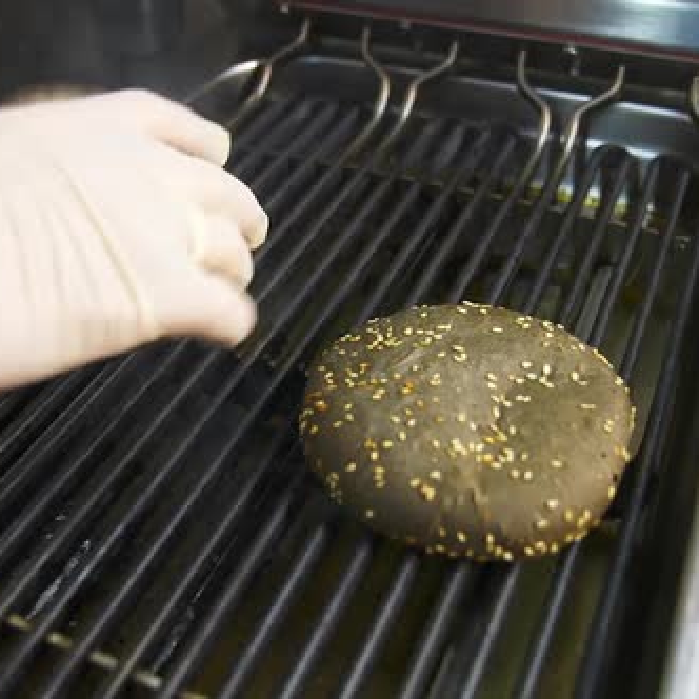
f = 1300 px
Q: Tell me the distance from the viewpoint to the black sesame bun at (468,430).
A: About 42.6 centimetres from the camera.
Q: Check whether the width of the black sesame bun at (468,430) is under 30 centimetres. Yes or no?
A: Yes
